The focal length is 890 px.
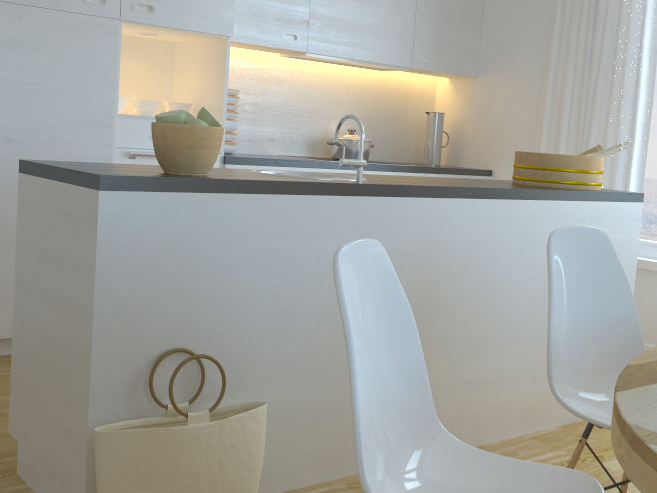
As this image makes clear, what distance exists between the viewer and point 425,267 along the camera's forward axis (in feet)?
9.74

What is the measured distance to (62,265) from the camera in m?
2.44

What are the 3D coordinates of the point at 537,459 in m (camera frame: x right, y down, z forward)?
(0.75, 0.76, 3.15)

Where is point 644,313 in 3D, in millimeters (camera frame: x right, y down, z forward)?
(1756, 373, 4859)

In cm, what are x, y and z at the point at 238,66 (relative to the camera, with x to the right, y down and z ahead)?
(-52, -105, 516)

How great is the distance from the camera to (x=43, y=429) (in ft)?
8.43

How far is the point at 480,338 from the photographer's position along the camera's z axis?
3186mm

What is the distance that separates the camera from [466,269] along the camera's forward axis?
3.09 metres

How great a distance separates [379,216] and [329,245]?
21cm

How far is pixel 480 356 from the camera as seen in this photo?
320 cm

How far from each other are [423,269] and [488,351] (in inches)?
18.9

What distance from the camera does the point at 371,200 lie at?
278cm

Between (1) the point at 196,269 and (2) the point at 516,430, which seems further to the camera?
(2) the point at 516,430

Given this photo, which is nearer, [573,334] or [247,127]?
[573,334]

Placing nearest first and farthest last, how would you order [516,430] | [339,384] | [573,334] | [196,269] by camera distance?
[573,334] < [196,269] < [339,384] < [516,430]

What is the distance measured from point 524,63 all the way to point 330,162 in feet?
4.97

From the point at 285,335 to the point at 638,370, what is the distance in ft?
4.34

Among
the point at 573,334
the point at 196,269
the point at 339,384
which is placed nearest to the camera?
the point at 573,334

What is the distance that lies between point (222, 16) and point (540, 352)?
228 cm

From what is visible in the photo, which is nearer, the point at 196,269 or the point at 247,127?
the point at 196,269

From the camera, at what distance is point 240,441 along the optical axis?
96.1 inches

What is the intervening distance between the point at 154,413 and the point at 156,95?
2.79 meters

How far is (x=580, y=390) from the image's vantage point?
2.24m
